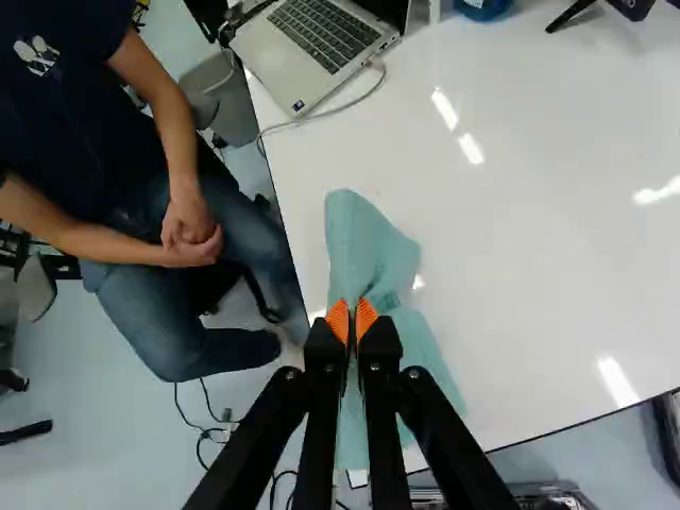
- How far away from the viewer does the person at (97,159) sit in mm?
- 540 mm
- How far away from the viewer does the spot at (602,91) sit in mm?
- 293 mm
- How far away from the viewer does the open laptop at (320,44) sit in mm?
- 443 mm
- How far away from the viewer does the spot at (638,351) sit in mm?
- 214 mm
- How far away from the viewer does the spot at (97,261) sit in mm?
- 606 mm
